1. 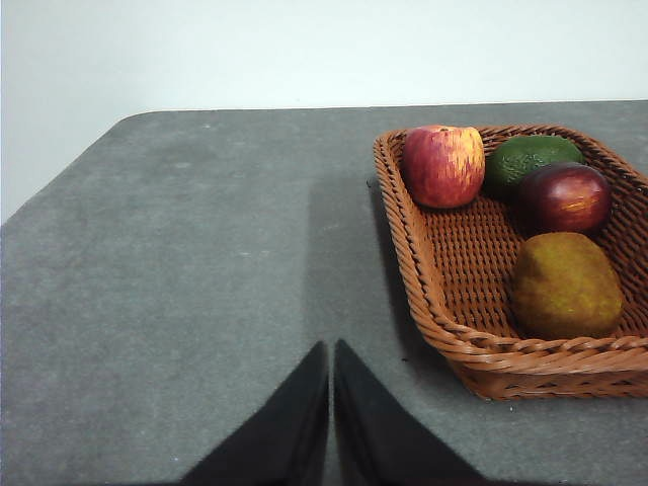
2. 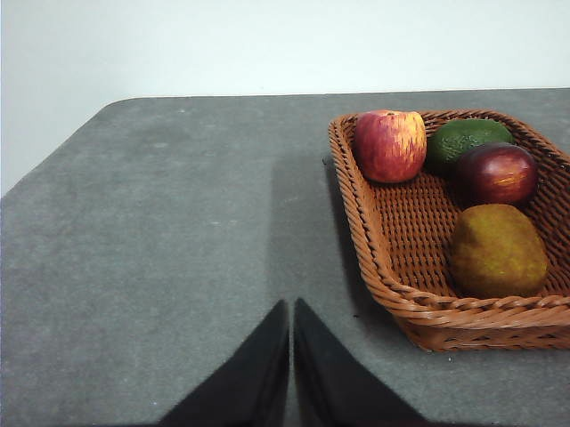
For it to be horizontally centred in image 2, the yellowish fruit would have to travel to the left.
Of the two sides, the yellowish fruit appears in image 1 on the right.
